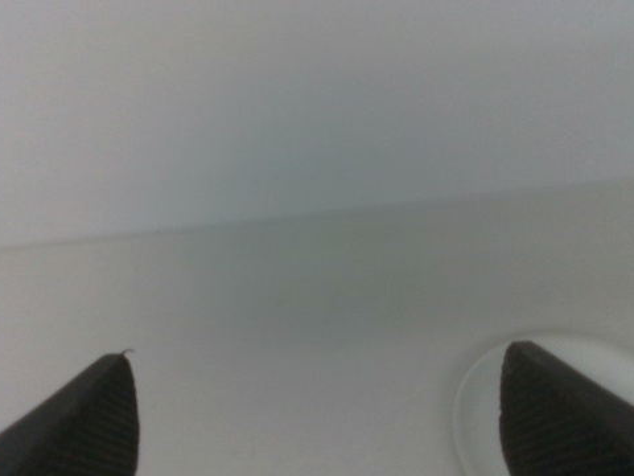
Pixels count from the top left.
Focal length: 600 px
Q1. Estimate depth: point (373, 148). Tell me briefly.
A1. Its depth is about 60.9 centimetres.

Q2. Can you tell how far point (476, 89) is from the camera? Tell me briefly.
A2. Around 58.2 centimetres.

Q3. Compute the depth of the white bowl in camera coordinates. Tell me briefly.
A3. Roughly 49.2 centimetres.

